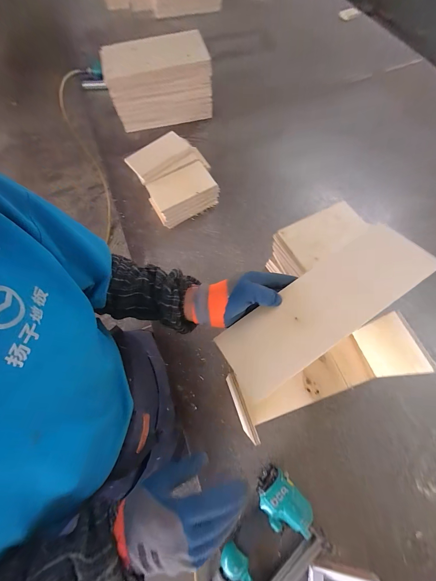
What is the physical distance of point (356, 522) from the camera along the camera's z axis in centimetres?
49.5

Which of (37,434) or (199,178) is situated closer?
(37,434)

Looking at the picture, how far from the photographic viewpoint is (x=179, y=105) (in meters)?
0.925

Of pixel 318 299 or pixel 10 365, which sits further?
pixel 318 299

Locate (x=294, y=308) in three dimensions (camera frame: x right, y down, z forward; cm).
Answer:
(12.1, 2.8, 38.8)

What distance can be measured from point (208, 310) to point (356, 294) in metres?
0.227

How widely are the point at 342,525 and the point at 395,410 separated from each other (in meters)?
0.265

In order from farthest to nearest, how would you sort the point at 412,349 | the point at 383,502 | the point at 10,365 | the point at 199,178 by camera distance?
1. the point at 199,178
2. the point at 383,502
3. the point at 412,349
4. the point at 10,365

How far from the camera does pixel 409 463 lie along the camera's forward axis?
0.528 meters

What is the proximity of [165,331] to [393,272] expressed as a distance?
52.4cm

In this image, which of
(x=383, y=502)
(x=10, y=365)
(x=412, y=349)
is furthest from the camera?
(x=383, y=502)

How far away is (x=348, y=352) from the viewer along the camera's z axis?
0.590 metres

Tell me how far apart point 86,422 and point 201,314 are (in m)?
0.205

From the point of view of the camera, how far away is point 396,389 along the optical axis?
0.583 meters

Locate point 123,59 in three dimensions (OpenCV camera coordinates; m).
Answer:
(-0.343, -0.839, 0.886)

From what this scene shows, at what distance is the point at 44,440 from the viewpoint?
0.797 feet

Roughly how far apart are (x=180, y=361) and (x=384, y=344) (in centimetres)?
46.9

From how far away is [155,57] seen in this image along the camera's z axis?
82.6cm

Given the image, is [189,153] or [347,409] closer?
[347,409]

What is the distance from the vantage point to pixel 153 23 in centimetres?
141.0

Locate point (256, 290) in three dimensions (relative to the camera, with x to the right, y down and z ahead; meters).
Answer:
(0.059, 0.001, 0.371)

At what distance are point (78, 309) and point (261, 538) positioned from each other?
57.3 centimetres

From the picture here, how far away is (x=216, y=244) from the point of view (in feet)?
2.469
